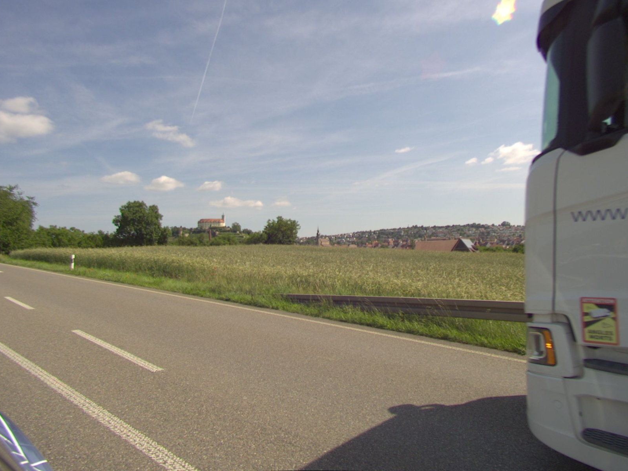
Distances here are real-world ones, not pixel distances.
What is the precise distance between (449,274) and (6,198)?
265 feet

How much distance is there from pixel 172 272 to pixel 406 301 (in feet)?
40.5

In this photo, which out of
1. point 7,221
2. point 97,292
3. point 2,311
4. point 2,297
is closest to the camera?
point 2,311

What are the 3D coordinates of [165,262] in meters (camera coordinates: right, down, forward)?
(-7.40, 1.32, 19.67)

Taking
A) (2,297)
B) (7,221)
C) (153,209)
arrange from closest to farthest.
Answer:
(2,297) < (7,221) < (153,209)

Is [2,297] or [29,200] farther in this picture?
[29,200]

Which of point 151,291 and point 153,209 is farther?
point 153,209

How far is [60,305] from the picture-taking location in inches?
388

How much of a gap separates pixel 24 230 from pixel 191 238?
2724cm

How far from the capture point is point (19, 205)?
72363 mm

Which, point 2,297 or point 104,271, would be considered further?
point 104,271

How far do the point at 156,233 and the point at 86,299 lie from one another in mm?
63242

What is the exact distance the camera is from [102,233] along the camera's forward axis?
68895 mm

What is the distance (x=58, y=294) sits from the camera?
12234 millimetres

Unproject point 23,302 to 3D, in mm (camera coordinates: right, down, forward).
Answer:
(-7663, 1704, 10421)

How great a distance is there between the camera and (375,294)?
38.0ft

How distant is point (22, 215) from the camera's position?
62156mm

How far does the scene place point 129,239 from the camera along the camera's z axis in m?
71.9

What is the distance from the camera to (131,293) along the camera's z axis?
12643 mm

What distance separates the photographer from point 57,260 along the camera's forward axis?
30.8 meters

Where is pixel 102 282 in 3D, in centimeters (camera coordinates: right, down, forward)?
(-921, 197, 1718)

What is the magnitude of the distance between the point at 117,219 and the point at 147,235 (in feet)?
20.0

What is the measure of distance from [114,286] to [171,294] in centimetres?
389
